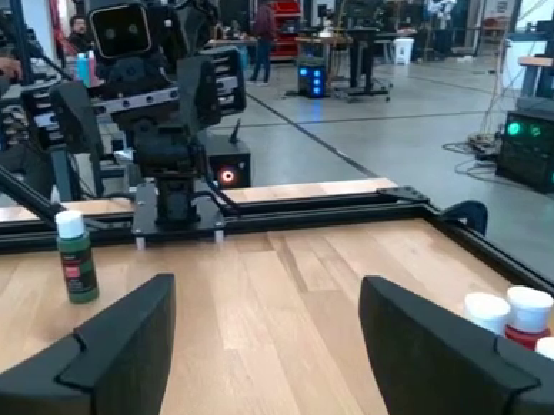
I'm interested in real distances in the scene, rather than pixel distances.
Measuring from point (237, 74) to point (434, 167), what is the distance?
3.594 metres

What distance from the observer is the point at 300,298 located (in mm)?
508

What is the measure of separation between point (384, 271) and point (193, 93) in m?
0.324

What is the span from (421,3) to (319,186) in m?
5.703

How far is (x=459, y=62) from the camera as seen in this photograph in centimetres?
630.1

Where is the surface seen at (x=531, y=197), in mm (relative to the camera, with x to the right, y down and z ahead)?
(1644, -63, 3188)

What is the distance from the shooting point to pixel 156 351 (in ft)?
0.274

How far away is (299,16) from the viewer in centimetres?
554.0

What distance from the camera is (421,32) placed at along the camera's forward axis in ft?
19.262

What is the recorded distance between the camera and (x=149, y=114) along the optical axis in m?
0.406

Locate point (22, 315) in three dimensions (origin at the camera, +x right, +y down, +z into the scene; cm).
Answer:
(-26.8, 11.4, 46.1)

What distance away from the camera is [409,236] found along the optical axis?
662 mm

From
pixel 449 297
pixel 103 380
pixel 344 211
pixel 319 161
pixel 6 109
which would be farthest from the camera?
pixel 319 161

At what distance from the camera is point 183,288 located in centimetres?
52.1

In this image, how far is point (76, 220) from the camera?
460 millimetres

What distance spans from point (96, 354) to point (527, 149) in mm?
3849

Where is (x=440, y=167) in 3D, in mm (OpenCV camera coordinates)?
(1262, -310, 3771)

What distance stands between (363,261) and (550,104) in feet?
11.588

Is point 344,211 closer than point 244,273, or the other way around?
point 244,273

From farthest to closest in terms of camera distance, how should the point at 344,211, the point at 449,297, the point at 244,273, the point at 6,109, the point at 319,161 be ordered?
the point at 319,161, the point at 6,109, the point at 344,211, the point at 244,273, the point at 449,297

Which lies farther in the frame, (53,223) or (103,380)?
(53,223)

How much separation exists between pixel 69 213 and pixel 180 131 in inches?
7.00
